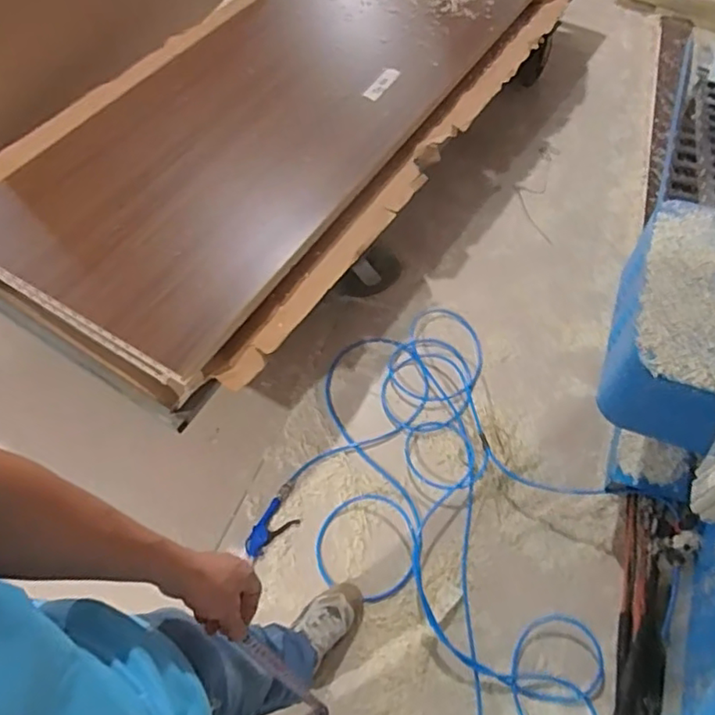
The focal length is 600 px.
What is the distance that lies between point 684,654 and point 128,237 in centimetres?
147.8

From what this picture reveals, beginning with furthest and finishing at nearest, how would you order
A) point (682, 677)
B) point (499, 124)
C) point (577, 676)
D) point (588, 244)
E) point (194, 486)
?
point (499, 124) → point (588, 244) → point (194, 486) → point (577, 676) → point (682, 677)

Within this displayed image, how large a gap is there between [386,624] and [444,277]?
3.209 feet

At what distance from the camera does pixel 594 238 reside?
187.8cm

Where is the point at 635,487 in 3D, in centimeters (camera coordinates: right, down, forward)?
(61.2, 28.2, 132.3)

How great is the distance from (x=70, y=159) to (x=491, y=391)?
128.3 centimetres

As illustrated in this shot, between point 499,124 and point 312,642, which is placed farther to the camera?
point 499,124

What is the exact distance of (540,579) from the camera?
139.2 centimetres

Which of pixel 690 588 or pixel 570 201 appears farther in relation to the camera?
pixel 570 201

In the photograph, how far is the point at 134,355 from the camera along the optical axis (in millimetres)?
1325

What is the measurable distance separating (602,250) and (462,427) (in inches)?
29.77

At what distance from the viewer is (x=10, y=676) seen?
302 millimetres

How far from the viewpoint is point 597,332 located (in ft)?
5.70

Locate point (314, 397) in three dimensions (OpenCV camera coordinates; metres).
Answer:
(-0.114, 0.102, 1.635)

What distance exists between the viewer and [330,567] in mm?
1430

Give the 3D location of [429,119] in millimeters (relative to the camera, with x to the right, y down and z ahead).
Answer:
(214, -711, 1738)

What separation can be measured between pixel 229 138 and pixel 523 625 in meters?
1.41

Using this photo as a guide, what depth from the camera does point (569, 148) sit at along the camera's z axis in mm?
2139

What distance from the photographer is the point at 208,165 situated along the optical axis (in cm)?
156.6

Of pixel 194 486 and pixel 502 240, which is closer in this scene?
pixel 194 486

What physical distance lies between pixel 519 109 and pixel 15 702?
2372 mm

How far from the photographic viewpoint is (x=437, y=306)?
179.4cm

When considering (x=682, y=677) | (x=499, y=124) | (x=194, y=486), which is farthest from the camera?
(x=499, y=124)
